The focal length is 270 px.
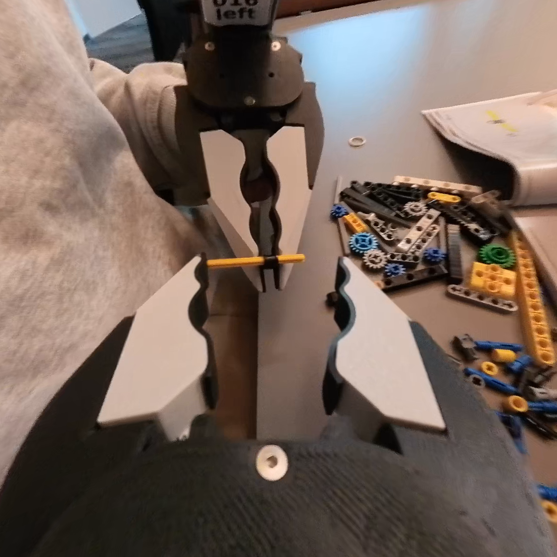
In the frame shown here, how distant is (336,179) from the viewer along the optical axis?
26.9 cm

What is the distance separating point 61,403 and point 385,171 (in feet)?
0.952

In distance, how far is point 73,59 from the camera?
0.605 feet

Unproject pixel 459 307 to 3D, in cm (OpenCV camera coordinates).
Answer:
(12.3, 2.0, 18.2)

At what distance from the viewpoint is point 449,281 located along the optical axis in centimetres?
19.1

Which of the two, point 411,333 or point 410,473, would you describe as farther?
point 411,333

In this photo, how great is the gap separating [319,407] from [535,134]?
0.309 meters

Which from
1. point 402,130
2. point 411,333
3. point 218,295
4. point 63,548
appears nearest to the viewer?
point 63,548

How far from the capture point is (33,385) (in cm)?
12.5

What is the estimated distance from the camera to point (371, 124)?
0.313 m

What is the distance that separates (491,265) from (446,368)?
0.156 meters

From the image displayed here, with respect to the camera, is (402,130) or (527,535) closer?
(527,535)

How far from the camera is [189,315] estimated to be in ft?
0.298

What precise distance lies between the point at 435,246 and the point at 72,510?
24.0 centimetres

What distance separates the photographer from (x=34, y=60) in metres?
0.146

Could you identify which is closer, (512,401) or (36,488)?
(36,488)

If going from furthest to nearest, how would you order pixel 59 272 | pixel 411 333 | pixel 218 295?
pixel 218 295, pixel 59 272, pixel 411 333

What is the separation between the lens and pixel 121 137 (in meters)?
0.218

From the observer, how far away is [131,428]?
0.059m

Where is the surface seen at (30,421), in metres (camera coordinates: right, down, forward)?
(-0.111, 0.064, 0.117)

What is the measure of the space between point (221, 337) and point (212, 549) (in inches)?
6.36

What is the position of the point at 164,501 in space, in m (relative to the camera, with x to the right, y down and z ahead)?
(-0.019, 0.038, 0.044)

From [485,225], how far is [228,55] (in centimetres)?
21.7
